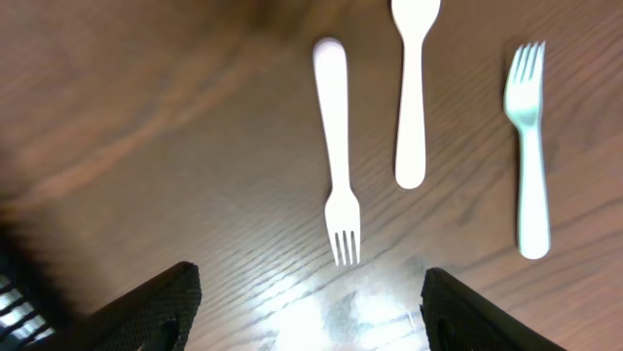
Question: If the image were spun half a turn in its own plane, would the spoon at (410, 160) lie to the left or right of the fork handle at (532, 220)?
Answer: Right.

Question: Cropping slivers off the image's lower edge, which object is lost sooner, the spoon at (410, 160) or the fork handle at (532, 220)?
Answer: The fork handle.

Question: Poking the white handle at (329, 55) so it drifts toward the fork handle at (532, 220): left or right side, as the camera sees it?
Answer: Left.

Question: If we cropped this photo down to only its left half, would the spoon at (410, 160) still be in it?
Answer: No.

